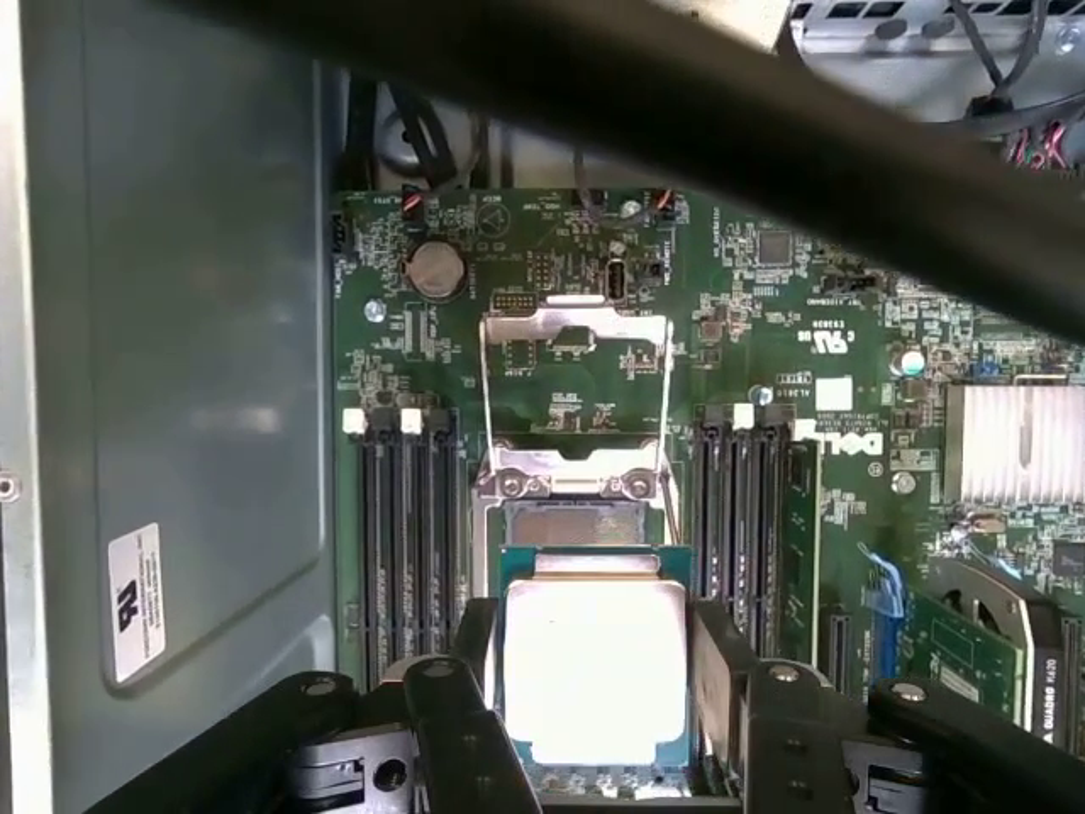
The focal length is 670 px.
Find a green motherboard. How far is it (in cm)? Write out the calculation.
Pixel: (845, 356)
Edges: (338, 429), (980, 459)
Size in pixels = sqrt((980 - 338)^2 + (459 - 429)^2) = 643 px
Real size: about 22.3 cm
Depth = focal length * real size / size in pixels = 670 * 22.3 / 643 = 23.2 cm
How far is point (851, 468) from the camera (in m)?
0.244
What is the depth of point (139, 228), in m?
0.135
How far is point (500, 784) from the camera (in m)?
0.077
